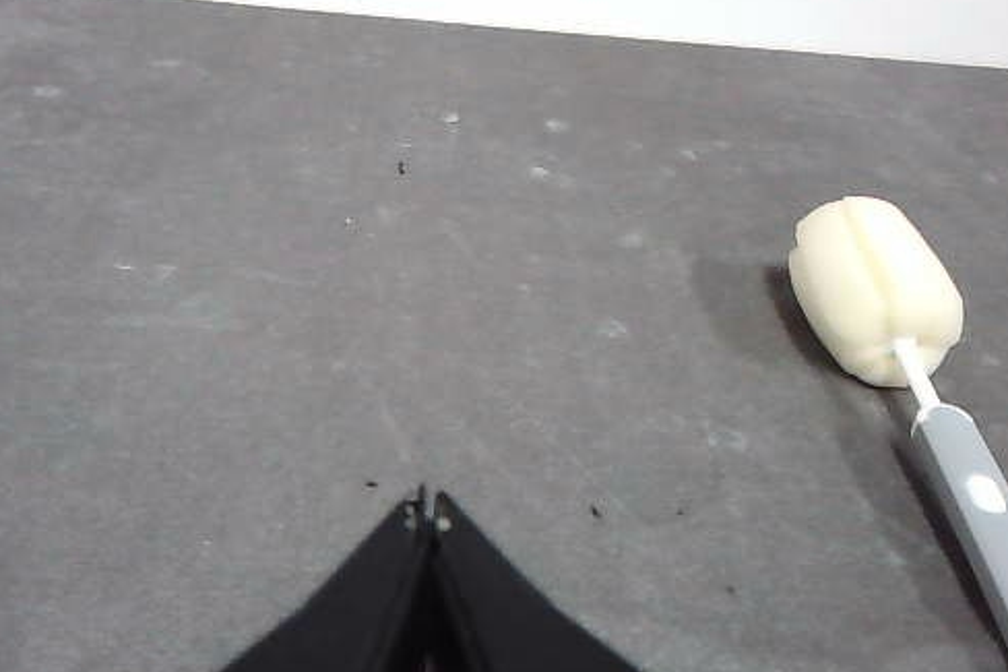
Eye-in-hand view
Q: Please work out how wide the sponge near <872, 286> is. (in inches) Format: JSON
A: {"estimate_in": 2.2}
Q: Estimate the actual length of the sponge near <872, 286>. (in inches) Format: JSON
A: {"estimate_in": 3.2}
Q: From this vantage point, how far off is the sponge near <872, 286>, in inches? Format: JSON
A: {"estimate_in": 14.3}
